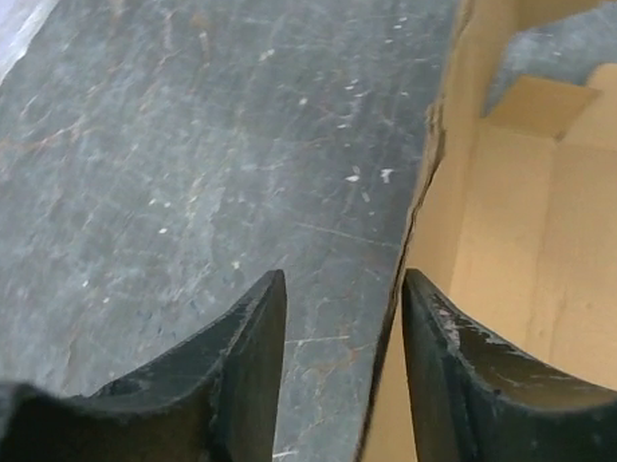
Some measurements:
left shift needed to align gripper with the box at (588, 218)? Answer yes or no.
no

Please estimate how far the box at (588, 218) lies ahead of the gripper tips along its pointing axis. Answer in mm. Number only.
141

